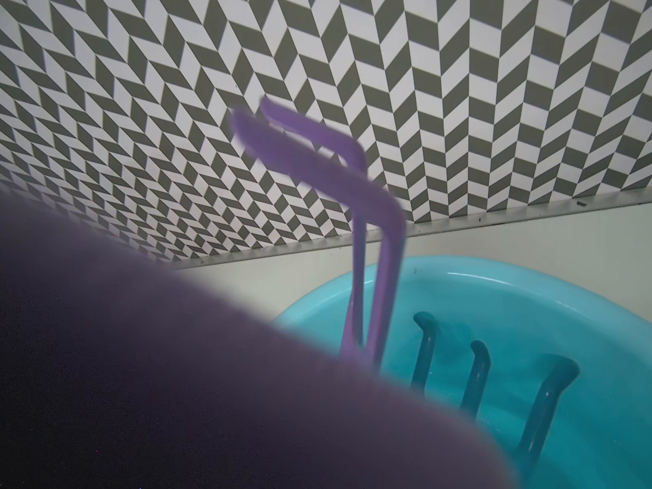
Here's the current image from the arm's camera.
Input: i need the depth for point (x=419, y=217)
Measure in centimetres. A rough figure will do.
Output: 39 centimetres
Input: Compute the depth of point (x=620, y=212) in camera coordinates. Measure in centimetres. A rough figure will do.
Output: 30 centimetres
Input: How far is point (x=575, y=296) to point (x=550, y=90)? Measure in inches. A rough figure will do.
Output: 9 inches
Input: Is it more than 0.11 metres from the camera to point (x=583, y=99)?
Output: Yes
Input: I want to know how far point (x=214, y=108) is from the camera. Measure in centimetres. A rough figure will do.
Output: 31 centimetres
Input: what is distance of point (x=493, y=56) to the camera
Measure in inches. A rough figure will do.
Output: 9 inches
